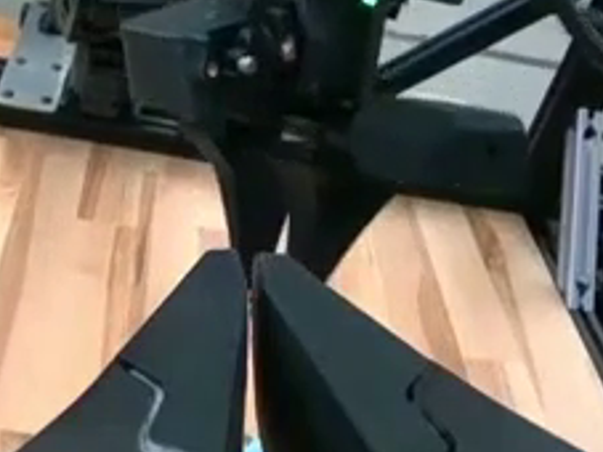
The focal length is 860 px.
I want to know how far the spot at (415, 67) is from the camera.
Looks like 25.7 in.
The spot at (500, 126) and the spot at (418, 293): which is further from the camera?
The spot at (418, 293) is the farther one.
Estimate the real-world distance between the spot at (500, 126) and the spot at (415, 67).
Roughly 13.8 in.
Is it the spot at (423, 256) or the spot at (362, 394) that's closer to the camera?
The nearer one is the spot at (362, 394).
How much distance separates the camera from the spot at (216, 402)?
That's 2.7 in.
